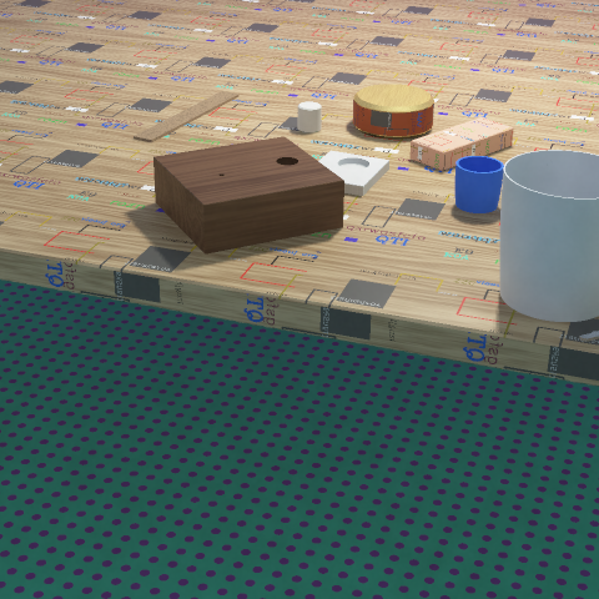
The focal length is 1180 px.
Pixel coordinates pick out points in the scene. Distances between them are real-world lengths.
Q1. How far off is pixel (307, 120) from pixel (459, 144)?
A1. 16.9 centimeters

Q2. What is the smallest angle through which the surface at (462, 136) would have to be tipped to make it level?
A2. 0 deg

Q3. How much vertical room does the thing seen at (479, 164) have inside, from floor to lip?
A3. 3.1 centimeters

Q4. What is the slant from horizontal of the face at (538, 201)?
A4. 89 deg

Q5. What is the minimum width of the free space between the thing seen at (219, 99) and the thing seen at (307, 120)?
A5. 10.8 centimeters

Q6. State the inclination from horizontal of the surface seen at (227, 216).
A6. 90 deg

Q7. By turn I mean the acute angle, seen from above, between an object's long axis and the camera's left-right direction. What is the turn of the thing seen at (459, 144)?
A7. 43 deg

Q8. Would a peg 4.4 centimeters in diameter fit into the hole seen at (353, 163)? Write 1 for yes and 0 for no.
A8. 0

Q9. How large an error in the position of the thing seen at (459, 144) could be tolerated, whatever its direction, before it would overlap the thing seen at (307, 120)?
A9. 11.7 centimeters

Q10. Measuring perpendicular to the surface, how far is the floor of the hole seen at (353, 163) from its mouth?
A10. 0.6 centimeters

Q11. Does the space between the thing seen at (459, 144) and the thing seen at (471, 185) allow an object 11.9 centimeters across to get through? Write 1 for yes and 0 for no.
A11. 0

